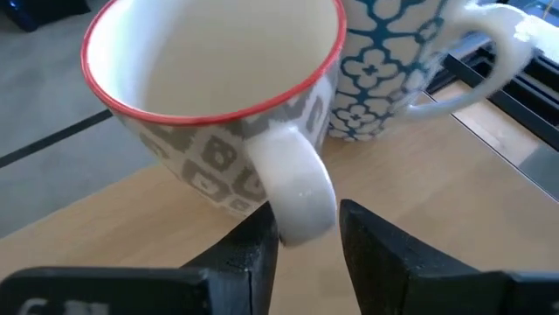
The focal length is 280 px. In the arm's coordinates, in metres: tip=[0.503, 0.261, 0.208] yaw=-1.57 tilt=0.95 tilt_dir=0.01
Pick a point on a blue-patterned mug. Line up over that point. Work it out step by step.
Blue-patterned mug: at (394, 71)
Where the gripper would land: (308, 210)
Error right in the picture ≈ 0.042 m
Error up in the picture ≈ 0.060 m
Picture right, in the arm's axes = (cos(yaw), sin(yaw)) = (cos(-1.57), sin(-1.57)) = (0.001, -1.000)
Picture up, in the arm's axes = (-sin(yaw), cos(yaw)) = (1.000, 0.001)
Move = error right × picture right + error up × picture up = 0.042 × (0.001, -1.000) + 0.060 × (1.000, 0.001) = (0.060, -0.042) m
New position = tip + move = (0.503, 0.261) + (0.060, -0.042) = (0.563, 0.219) m
Distance to move = √(0.060² + (-0.042)²) = 0.073 m
Lined up to begin with (within 0.02 m)? 0.073 ≥ 0.02, so no
